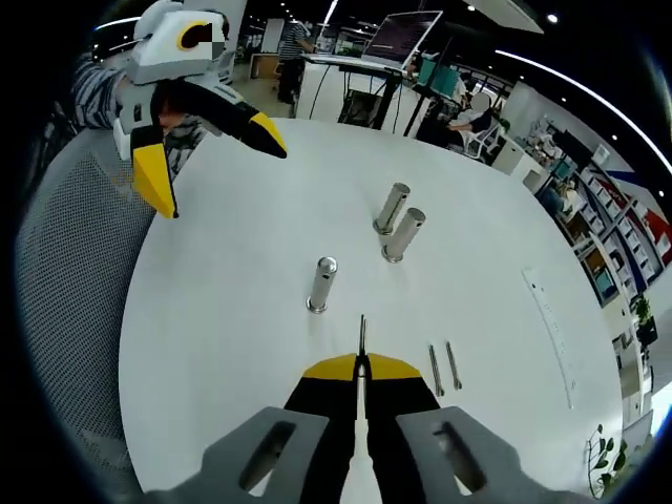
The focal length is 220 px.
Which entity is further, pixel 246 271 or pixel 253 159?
pixel 253 159

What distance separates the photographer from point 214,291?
0.171 m

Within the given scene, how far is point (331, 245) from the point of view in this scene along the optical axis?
0.239 m

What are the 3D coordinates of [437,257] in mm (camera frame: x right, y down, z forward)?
(112, 1, 271)

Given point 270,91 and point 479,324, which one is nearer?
point 479,324

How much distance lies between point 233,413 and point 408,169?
45.5 centimetres

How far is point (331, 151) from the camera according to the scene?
0.370m

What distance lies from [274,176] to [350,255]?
6.36 inches

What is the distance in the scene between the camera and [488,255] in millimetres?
311

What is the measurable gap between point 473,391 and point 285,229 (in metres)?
0.266

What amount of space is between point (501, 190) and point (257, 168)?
65.3cm

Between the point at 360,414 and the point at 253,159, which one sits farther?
the point at 253,159

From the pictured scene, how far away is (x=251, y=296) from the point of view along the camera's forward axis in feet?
0.591

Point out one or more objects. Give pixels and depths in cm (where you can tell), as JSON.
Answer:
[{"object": "thin cotter pin", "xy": [362, 335]}, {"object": "single pin", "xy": [319, 285], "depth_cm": 15.6}]

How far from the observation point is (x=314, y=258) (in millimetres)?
222

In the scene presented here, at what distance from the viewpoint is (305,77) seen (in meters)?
1.426

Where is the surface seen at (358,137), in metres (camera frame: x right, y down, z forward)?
(0.019, -0.267, 0.447)

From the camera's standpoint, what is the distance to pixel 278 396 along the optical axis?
13.7 cm
